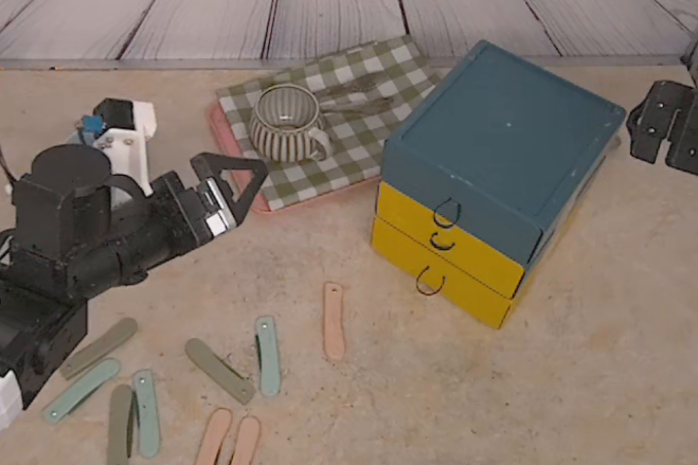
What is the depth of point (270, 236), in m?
1.038
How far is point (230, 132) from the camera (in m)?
1.133
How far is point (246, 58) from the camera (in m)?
1.270
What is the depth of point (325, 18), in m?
1.217
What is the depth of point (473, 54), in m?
0.937
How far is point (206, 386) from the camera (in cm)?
90.8
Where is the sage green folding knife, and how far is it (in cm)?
(123, 399), 89.2 cm
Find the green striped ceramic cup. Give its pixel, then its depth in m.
(284, 128), 1.061 m
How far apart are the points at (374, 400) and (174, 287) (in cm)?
27.7
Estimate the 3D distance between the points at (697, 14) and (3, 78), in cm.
105.9
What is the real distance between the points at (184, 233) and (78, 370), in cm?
36.4
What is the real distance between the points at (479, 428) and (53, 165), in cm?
57.7
